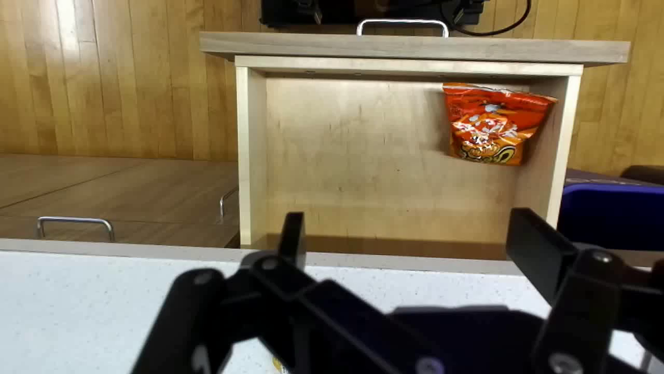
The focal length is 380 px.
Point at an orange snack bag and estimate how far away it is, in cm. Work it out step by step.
Location: (496, 116)
Edges: (489, 162), (500, 89)
Size in pixels = √((500 − 489)² + (162 − 89)²) = 74 px
Physical size ≈ 9.0 cm
Depth = focal length × physical size / size in pixels = 380 × 9.0 / 74 = 46.2 cm
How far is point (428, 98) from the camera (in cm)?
49.6
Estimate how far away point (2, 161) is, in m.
1.07
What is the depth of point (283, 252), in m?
0.12
